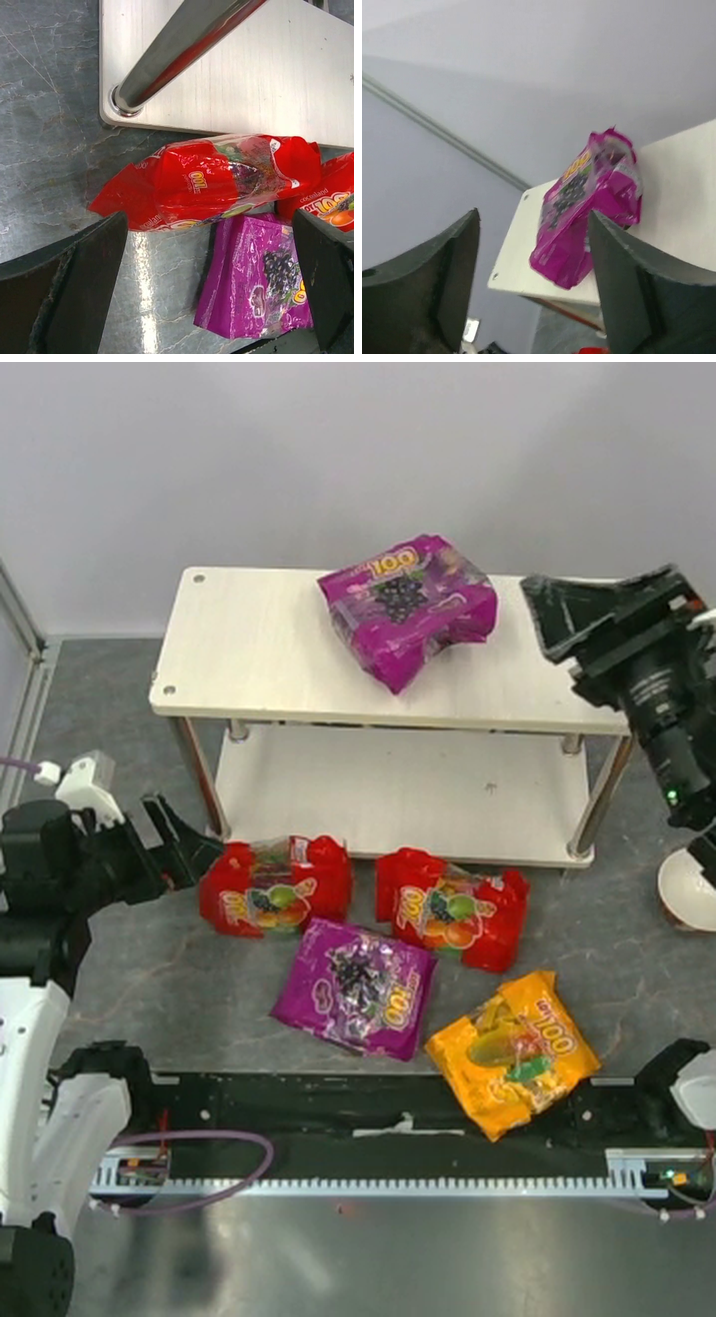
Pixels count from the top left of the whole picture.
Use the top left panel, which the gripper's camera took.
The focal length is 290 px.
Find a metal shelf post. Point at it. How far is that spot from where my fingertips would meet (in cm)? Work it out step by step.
Where the fingertips would meet: at (208, 214), depth ~ 14.9 cm
Metal shelf post: at (172, 52), depth ~ 15.9 cm
Ahead = object depth - fingertip depth = 15.9 - 14.9 = 1.0 cm
Right of the fingertips ~ -2.0 cm
Down from the fingertips ~ -8.8 cm
Straight-line distance = sqrt(ahead**2 + right**2 + down**2) = sqrt(1.0**2 + (-2.0)**2 + (-8.8)**2) = 9.1 cm
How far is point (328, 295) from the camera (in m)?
0.10
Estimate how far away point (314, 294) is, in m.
0.11
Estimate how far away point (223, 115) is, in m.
0.31
